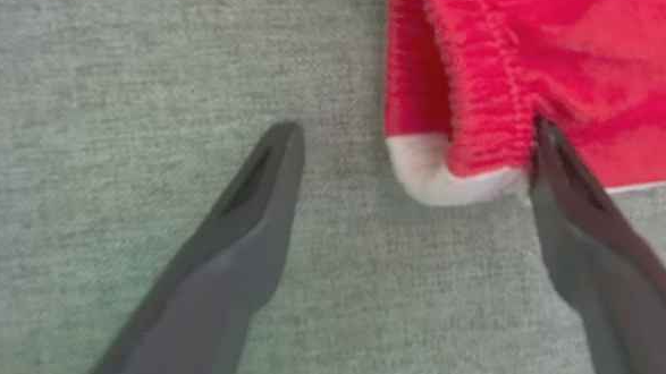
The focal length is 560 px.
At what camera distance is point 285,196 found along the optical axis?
9.0 centimetres

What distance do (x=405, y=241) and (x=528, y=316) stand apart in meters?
0.030

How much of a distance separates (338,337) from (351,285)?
0.41 inches

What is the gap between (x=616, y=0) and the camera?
0.094 meters

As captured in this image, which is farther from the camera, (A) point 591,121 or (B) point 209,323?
(A) point 591,121

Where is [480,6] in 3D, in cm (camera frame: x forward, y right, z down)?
(9.0, 2.5, -3.1)

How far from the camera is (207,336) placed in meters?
0.070

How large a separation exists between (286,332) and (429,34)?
61 mm

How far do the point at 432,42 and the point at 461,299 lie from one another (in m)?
0.050

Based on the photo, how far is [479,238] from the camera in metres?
0.107

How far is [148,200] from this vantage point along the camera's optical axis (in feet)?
0.333

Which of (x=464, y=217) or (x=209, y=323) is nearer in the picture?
(x=209, y=323)

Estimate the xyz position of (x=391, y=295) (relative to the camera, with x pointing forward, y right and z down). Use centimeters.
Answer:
(10.9, 1.1, 2.0)

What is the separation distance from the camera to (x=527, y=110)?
0.095 m

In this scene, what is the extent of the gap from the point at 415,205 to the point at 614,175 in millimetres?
41

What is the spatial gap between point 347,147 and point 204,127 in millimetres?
25

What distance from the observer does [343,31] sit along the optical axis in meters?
0.097

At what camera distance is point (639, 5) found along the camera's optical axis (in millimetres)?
95

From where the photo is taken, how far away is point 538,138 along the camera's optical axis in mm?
93

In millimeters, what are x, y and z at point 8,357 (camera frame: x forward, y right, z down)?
(107, -56, 29)

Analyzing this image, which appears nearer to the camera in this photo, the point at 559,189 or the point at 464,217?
the point at 559,189
